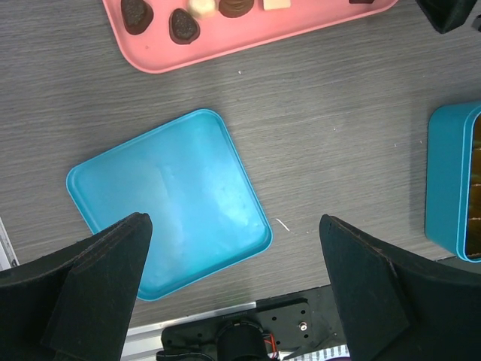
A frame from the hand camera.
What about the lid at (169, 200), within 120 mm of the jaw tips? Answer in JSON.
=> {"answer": false}
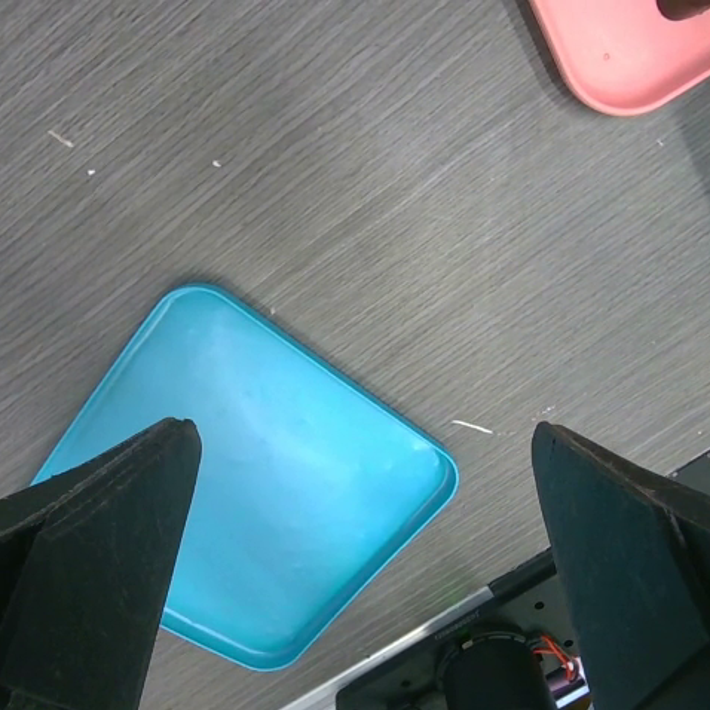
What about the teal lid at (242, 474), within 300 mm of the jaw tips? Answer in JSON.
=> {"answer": true}
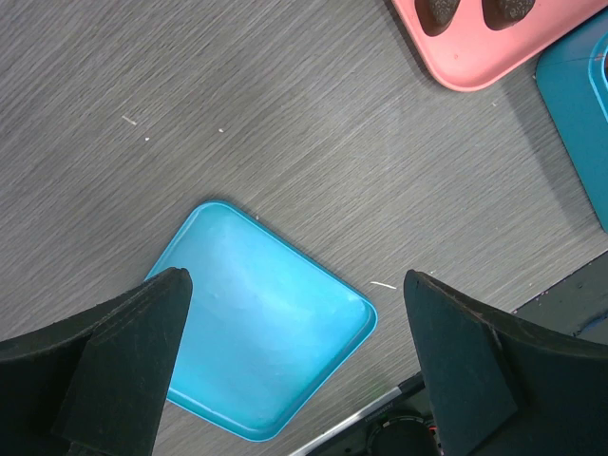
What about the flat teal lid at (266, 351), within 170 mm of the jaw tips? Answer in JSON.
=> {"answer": false}
